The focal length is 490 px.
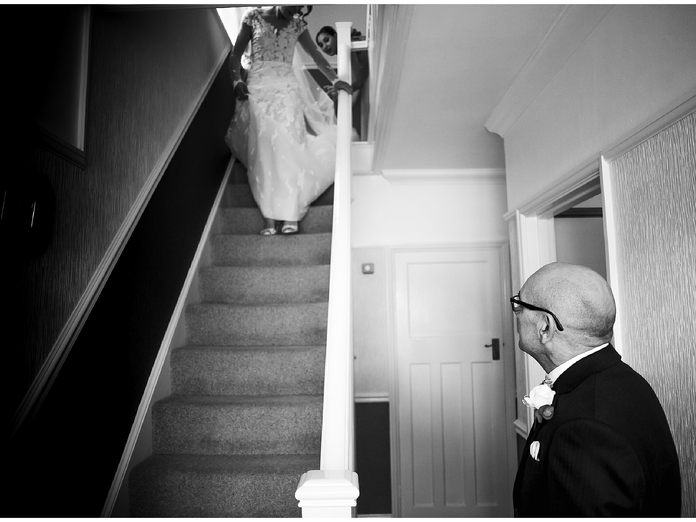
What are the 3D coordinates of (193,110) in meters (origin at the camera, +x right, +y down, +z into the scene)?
(-0.93, -0.91, 2.91)

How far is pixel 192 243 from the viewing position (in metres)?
2.77

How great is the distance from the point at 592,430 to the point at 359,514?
129 inches

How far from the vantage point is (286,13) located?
315cm

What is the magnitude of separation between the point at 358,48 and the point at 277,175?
1404mm

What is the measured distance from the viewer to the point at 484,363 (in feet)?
12.4

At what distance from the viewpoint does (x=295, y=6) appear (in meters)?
3.23

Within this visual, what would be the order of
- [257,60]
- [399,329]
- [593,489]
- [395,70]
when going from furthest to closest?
[399,329] > [257,60] > [395,70] > [593,489]

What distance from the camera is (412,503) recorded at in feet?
12.2

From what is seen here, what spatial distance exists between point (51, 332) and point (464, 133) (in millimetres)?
2396

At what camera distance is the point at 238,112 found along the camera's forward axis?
10.7 feet

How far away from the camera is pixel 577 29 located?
175 centimetres

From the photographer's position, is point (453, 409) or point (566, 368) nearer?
point (566, 368)

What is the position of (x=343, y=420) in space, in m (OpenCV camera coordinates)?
(-0.01, 0.39, 1.19)

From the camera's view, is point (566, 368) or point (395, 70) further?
point (395, 70)

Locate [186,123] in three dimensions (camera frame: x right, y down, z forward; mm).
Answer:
(-917, -783, 2760)

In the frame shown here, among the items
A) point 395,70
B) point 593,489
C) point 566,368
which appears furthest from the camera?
point 395,70

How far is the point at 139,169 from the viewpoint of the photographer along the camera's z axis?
2.12 meters

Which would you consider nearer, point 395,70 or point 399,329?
point 395,70

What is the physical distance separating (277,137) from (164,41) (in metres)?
0.79

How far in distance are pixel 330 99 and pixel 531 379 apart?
7.84 feet

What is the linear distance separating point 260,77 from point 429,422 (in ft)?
9.16

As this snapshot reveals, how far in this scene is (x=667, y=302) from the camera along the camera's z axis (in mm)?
1401
